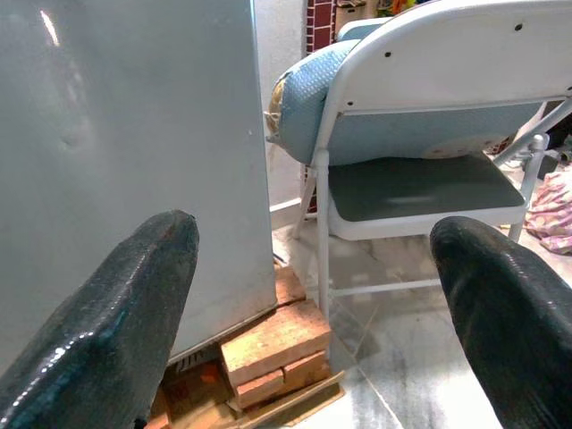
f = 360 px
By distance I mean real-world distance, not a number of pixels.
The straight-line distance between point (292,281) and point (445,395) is 40.0 cm.
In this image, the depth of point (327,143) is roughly 59.4 cm.
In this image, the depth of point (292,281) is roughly 76.4 cm.
